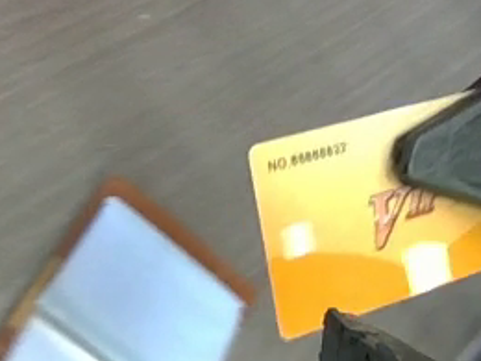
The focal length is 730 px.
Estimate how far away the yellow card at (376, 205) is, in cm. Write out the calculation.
Real span: about 5.2 cm
Edges: (354, 120), (401, 299)
Apparent span = sqrt((401 - 354)^2 + (299 - 120)^2) = 185 px
Depth = focal length * real span / apparent span = 730 * 5.2 / 185 = 20.5 cm
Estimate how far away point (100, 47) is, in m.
0.406
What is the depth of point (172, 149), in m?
0.408
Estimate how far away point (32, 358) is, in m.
0.319
